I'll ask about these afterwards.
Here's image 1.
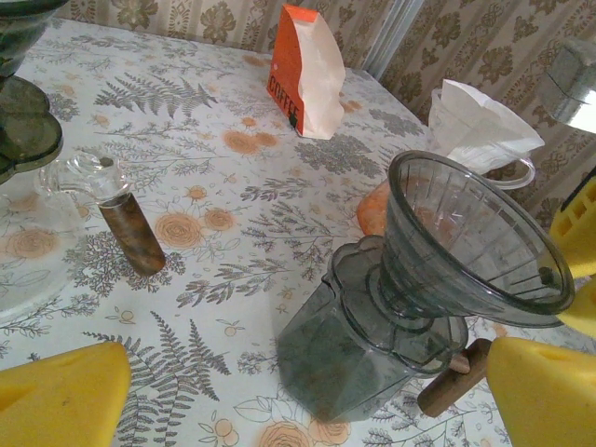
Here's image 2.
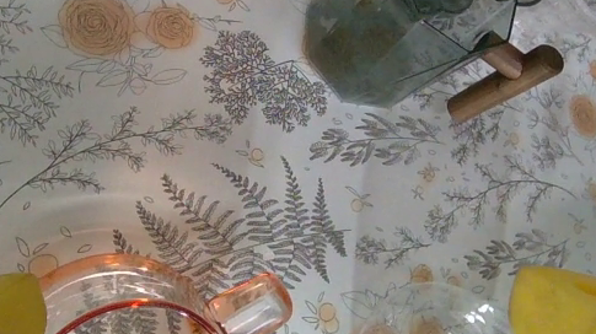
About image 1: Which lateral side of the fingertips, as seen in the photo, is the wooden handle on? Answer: left
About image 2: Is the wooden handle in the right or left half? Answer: right
